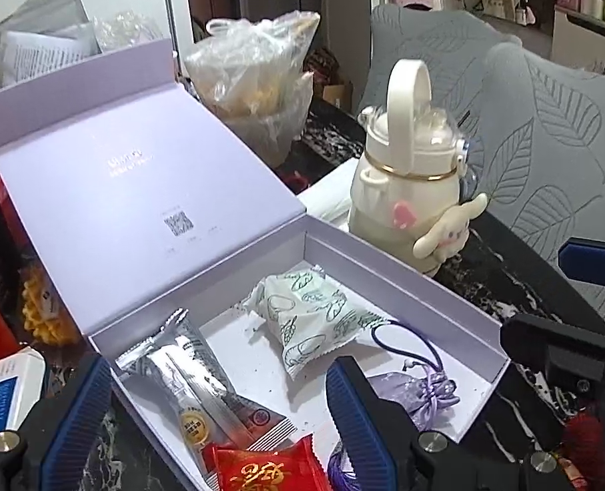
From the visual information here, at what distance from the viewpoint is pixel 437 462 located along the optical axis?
0.071 m

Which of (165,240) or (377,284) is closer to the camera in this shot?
(165,240)

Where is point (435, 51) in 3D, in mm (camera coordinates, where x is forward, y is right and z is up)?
(822, 319, 429)

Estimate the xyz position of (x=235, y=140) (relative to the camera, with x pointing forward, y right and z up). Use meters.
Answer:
(0.398, -0.065, 0.106)

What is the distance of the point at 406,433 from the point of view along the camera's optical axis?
8.1cm

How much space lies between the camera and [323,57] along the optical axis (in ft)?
7.884

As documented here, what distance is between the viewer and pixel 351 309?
0.292 m

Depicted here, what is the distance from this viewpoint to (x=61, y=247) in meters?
0.276

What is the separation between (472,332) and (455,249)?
0.239 ft

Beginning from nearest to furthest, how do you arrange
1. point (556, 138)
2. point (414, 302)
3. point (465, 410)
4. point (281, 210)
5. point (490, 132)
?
1. point (465, 410)
2. point (414, 302)
3. point (281, 210)
4. point (556, 138)
5. point (490, 132)

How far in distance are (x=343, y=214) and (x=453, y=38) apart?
61.3 centimetres

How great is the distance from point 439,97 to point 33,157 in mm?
782

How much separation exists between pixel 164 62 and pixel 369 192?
26.9 centimetres

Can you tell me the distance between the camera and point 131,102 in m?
0.386

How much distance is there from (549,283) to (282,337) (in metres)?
0.315

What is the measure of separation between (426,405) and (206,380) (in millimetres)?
146

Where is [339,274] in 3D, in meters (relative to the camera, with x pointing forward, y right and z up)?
(0.378, 0.034, -0.027)

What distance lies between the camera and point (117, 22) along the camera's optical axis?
1.902 feet

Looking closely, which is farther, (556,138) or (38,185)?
(556,138)

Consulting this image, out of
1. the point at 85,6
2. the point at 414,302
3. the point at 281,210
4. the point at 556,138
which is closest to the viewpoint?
the point at 414,302

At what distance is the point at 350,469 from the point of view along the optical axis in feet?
0.778

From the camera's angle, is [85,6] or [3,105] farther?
[85,6]

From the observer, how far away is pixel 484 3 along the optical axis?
76.14 inches
